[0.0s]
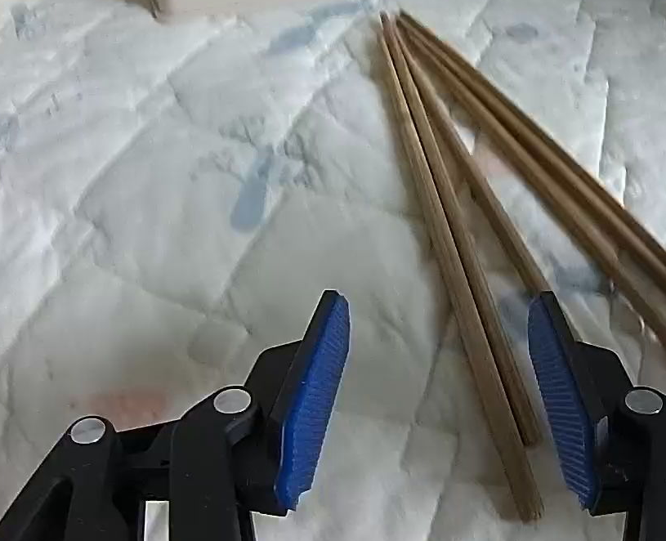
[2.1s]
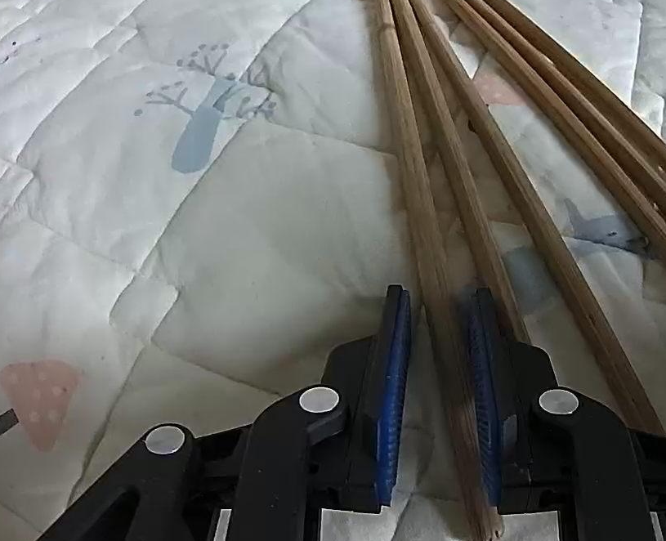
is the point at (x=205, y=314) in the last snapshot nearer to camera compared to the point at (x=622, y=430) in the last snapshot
Nope.

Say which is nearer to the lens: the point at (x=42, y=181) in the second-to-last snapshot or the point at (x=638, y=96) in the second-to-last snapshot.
point at (x=42, y=181) in the second-to-last snapshot

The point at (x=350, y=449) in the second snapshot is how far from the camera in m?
0.079

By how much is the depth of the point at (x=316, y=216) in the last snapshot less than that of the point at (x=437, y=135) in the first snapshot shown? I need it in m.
0.074

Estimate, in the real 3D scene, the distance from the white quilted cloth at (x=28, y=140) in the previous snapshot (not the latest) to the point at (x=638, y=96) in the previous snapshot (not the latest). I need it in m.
0.333

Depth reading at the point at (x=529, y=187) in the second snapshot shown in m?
0.137

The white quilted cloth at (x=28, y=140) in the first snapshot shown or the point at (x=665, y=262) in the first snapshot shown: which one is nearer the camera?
point at (x=665, y=262) in the first snapshot shown

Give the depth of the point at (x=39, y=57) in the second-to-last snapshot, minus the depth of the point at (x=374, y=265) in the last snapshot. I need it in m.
0.101

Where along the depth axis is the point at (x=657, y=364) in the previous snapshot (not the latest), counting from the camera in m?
0.158

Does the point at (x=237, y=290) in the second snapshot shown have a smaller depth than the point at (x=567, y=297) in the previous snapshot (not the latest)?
Yep.

